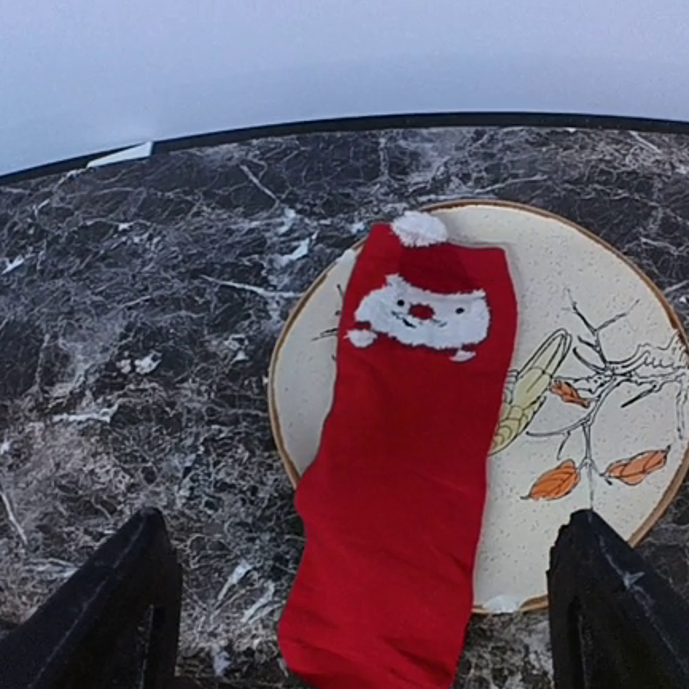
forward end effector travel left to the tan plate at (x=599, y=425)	13cm
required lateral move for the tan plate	right
